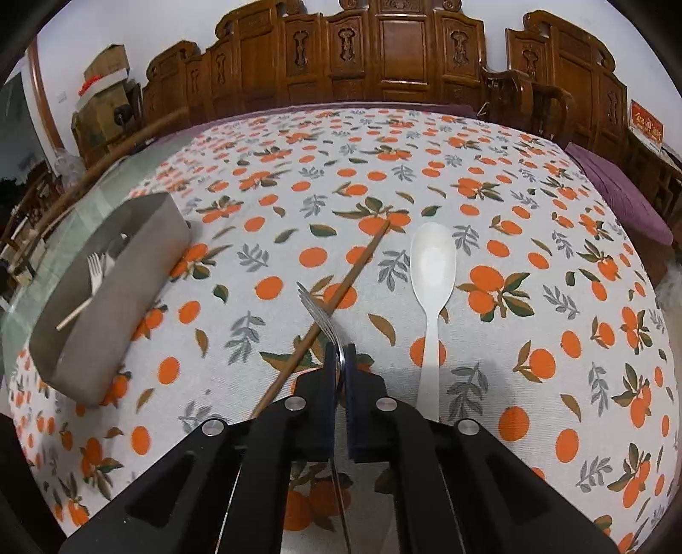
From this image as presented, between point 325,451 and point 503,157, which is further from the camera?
point 503,157

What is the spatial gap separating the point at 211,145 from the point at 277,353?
0.492 meters

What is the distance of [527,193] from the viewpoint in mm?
231

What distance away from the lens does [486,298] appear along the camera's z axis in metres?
0.157

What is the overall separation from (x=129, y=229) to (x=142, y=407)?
0.224 meters

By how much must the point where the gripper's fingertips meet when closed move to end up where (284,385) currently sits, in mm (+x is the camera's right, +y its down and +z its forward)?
(-32, 18, 9)

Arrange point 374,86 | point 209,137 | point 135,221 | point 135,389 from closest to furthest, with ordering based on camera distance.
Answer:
1. point 135,389
2. point 135,221
3. point 209,137
4. point 374,86

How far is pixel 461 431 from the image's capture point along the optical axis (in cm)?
6.3

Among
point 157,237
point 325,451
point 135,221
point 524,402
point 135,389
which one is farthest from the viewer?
point 135,221

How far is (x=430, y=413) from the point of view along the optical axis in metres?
0.119

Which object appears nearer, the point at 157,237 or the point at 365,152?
the point at 157,237

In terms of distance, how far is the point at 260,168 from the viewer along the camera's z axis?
31.4 cm

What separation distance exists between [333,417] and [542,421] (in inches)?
4.97

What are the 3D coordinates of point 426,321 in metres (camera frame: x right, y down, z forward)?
(0.053, 0.021, 0.154)

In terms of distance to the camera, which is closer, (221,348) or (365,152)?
(221,348)

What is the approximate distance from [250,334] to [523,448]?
0.589ft

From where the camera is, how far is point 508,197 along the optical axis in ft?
0.744

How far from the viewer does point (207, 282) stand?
19.4 centimetres

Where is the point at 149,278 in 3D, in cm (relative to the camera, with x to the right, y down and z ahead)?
(-16.3, -0.7, 18.2)

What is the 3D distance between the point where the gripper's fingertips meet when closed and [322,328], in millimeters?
30

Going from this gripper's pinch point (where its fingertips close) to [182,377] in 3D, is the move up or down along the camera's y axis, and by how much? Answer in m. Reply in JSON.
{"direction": "down", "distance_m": 0.023}

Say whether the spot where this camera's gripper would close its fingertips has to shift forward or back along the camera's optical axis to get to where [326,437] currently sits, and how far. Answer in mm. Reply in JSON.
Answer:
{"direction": "back", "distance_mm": 62}

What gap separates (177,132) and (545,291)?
6.163 feet

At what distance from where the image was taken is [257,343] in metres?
0.156

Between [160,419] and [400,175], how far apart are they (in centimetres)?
30.7

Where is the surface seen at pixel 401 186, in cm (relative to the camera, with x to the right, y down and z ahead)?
(6.3, -10.2, 24.7)

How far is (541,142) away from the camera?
1.146ft
